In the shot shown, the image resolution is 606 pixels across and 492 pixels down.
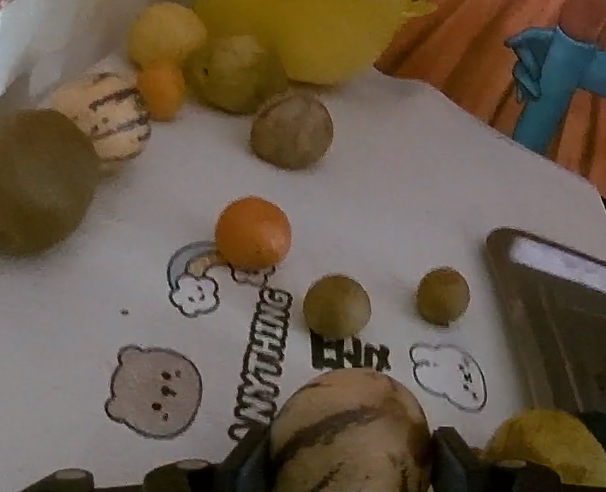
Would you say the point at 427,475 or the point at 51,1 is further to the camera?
the point at 51,1

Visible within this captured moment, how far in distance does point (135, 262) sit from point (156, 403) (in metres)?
0.07

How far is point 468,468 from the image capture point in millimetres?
113

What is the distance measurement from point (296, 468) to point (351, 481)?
0.57 inches

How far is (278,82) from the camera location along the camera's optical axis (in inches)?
14.66

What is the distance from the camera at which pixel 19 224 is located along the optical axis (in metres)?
0.19

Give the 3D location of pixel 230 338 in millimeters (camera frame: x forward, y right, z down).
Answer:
(216, -29, 36)

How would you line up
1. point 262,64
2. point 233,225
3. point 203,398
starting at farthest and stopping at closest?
point 262,64, point 233,225, point 203,398

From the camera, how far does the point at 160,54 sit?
359 millimetres

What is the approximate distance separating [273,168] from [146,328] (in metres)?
0.16

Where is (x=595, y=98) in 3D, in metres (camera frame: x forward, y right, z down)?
(0.778, 0.455, -0.246)

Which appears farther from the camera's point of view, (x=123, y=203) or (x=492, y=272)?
(x=492, y=272)

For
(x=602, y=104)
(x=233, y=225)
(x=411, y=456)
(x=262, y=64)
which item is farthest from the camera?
(x=602, y=104)

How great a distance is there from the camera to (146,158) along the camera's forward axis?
296mm

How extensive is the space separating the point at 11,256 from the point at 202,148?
146 millimetres

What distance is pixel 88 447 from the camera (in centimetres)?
15.6

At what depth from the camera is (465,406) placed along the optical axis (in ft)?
0.76

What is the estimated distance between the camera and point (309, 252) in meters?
0.28

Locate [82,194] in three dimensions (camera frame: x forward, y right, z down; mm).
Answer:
(212, -89, -22)

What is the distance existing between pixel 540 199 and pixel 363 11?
9.07 inches

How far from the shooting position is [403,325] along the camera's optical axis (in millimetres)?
260

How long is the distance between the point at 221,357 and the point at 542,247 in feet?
0.82

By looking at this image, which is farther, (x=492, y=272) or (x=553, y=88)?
(x=553, y=88)
